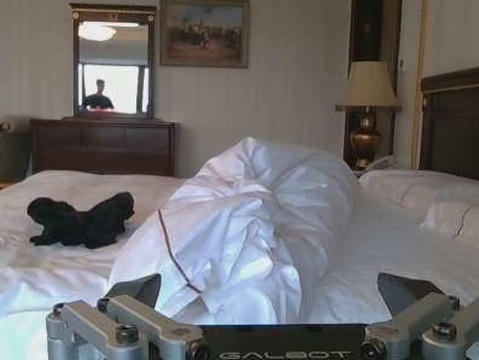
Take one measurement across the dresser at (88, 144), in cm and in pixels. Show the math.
Real size ~ 113.4 cm
Edge pixels: (33, 143), (174, 148)
Size in the image = sqrt((174 - 33)**2 + (148 - 143)**2) = 141 px
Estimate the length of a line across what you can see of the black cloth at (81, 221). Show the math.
Real size ~ 21.7 cm
Edge pixels: (39, 224), (127, 219)
Size in the image = sqrt((127 - 39)**2 + (224 - 219)**2) = 88 px
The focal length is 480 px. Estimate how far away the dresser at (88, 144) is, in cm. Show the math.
Depth = focal length * real size / size in the image = 480 * 113.4 / 141 = 386.0 cm
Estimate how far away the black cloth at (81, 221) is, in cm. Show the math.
Depth = focal length * real size / size in the image = 480 * 21.7 / 88 = 118.4 cm
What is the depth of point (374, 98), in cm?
301.2
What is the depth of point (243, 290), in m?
0.78
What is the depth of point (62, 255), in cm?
106.3
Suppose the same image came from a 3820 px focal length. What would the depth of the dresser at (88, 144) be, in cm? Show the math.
Depth = focal length * real size / size in the image = 3820 * 113.4 / 141 = 3072.3 cm
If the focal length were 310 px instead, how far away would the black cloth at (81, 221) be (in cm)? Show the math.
Depth = focal length * real size / size in the image = 310 * 21.7 / 88 = 76.4 cm
